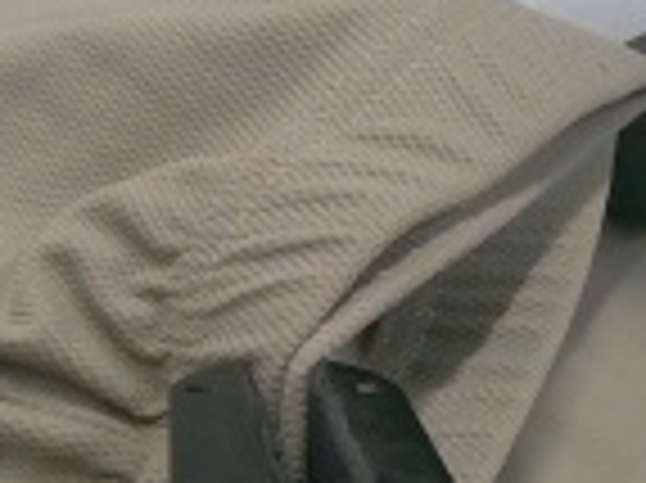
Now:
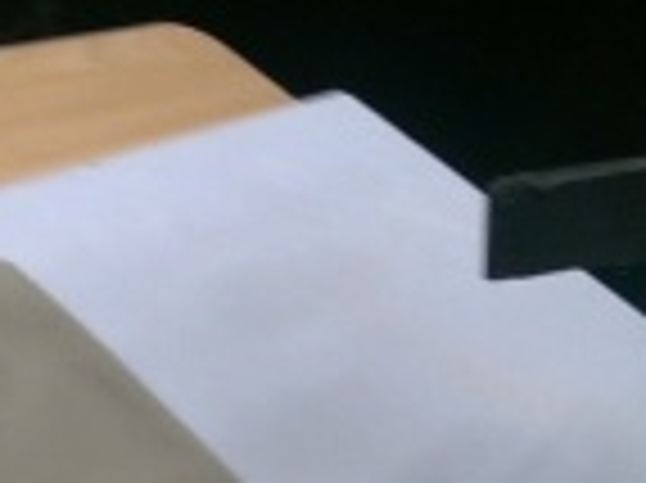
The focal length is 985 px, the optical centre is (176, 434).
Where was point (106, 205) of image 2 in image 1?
out of view
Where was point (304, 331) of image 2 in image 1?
out of view
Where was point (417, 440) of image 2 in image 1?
out of view
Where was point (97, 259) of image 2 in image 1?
out of view
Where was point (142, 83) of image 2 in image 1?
out of view
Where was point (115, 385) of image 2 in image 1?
out of view
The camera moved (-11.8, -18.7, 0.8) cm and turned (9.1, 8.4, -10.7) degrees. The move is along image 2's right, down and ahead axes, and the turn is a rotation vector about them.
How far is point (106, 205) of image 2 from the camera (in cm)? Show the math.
Same point in image 1: out of view, so can't triangulate
Estimated depth ≈ 36.0 cm
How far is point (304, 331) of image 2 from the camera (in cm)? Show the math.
Same point in image 1: out of view, so can't triangulate
Estimated depth ≈ 35.1 cm
